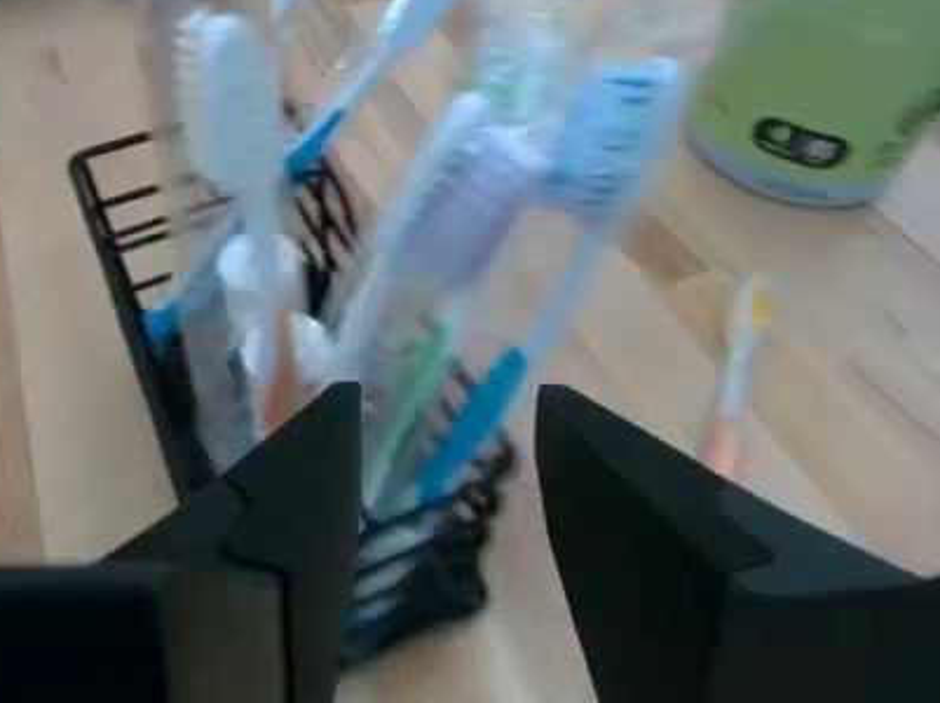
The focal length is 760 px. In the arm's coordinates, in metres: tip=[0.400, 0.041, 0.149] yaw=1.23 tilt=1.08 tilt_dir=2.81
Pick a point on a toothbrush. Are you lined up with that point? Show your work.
Toothbrush: pixel (620, 125)
Where the gripper would land if lowered vertically: (421, 695)
Error right in the picture ≈ 0.030 m
Error up in the picture ≈ 0.042 m
Picture right, in the arm's axes = (cos(yaw), sin(yaw)) = (cos(1.23), sin(1.23)) = (0.334, 0.942)
Picture up, in the arm's axes = (-sin(yaw), cos(yaw)) = (-0.942, 0.334)
Move = error right * picture right + error up * picture up = 0.030 * (0.334, 0.942) + 0.042 * (-0.942, 0.334) = (-0.030, 0.042) m
Goal = tip + move = (0.400, 0.041) + (-0.030, 0.042) = (0.370, 0.083) m
Distance to move = sqrt((-0.030)^2 + 0.042^2) = 0.052 m
Lined up (within 0.02 m)? 0.052 >= 0.02, so no
